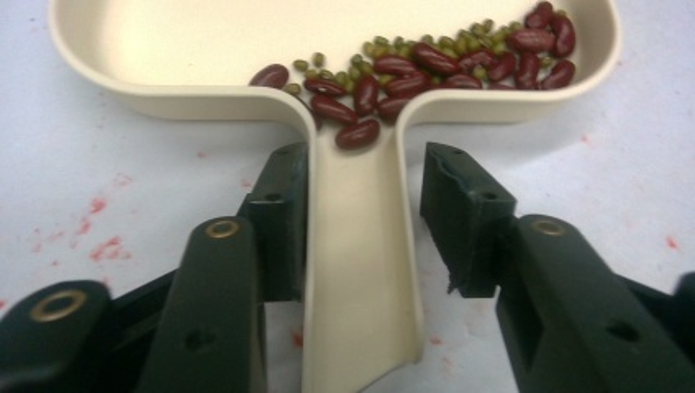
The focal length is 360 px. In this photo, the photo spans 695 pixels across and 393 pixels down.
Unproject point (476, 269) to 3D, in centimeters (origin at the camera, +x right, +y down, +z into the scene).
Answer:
(2.3, 1.3, 6.5)

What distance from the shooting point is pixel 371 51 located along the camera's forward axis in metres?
0.110

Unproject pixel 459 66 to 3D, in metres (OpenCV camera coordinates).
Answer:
(0.033, -0.039, 0.105)

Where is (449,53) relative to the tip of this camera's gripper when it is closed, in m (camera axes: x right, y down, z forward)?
(0.027, -0.039, 0.001)

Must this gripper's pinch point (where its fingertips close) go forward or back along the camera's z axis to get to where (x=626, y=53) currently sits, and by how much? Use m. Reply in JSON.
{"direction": "forward", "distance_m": 0.029}

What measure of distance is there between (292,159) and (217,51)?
0.058m

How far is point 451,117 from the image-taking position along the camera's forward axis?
0.101 m

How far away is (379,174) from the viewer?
0.333 feet

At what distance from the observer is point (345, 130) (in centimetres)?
10.0

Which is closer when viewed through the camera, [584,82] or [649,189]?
[584,82]

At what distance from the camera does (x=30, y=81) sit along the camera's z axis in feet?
0.388

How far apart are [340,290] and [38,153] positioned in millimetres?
104

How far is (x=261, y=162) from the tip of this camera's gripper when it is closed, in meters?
0.034

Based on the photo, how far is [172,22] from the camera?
11.4 centimetres

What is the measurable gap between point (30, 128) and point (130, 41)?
0.141 ft

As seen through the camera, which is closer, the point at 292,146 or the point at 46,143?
the point at 292,146

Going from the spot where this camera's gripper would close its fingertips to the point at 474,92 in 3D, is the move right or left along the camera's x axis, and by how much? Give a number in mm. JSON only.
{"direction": "right", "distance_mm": 27}

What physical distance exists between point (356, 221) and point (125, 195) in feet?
0.235

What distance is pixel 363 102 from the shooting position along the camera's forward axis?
0.102 m

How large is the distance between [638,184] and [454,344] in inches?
3.32

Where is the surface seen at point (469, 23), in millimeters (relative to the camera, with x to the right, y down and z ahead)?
(41, -58, 119)

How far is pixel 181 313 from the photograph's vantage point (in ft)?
0.133

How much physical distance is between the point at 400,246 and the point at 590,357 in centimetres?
5.7

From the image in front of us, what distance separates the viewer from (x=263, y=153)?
11.5 cm
